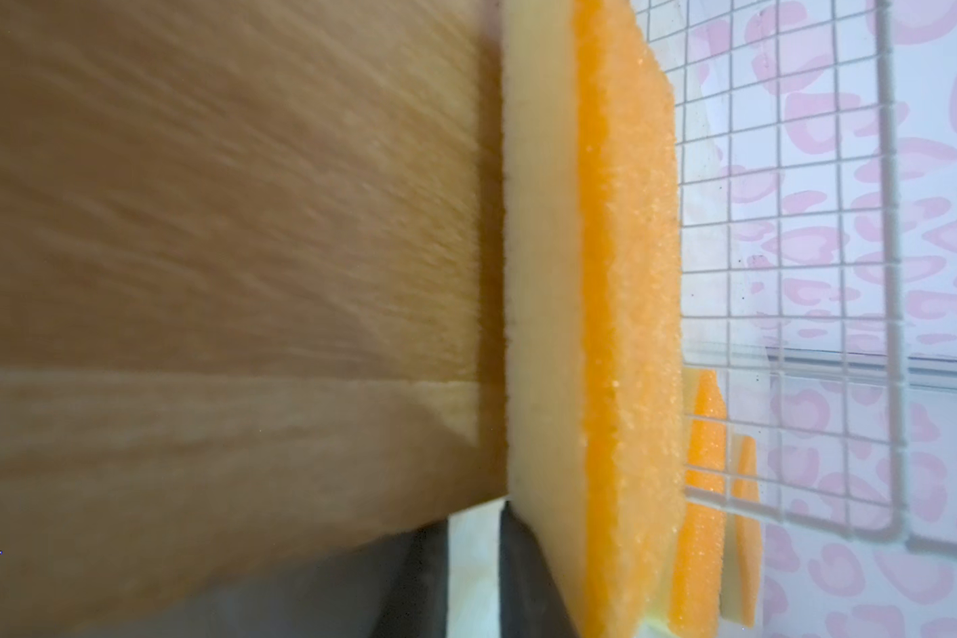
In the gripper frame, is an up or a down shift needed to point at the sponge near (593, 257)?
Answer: Shift up.
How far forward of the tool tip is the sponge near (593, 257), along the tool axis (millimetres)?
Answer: Still 9 mm.
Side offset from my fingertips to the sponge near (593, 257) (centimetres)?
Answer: Best guess: 2.2 cm right.
